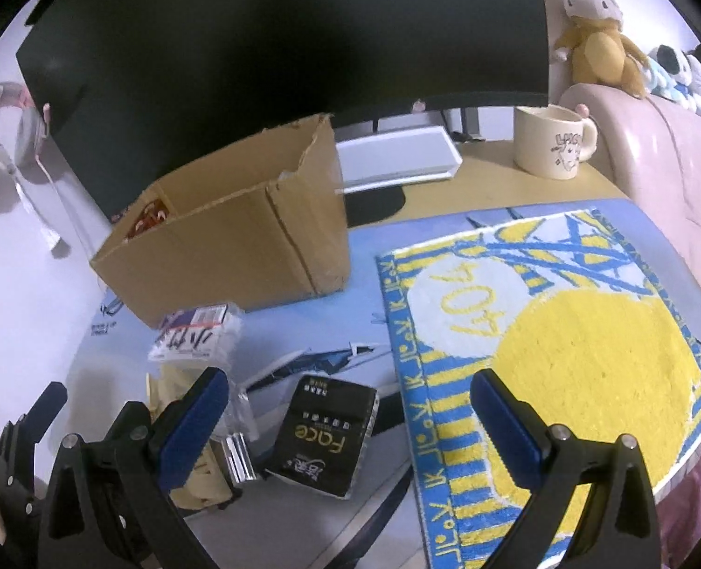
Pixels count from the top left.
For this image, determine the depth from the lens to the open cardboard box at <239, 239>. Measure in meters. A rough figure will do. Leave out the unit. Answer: 0.17
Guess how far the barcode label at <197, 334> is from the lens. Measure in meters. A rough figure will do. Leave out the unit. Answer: 0.19
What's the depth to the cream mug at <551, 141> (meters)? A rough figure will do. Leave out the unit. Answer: 0.24
